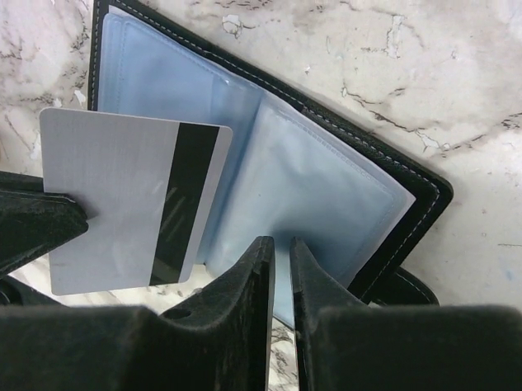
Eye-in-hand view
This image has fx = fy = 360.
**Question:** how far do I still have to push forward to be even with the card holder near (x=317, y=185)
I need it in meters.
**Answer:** Estimated 0.009 meters.

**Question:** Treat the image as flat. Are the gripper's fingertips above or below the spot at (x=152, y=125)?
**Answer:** The gripper's fingertips appear below the spot at (x=152, y=125) in the image.

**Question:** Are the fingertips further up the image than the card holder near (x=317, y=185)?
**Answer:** No.

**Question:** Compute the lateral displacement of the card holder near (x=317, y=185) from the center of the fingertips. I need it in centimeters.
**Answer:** 1.4 centimeters right or so.

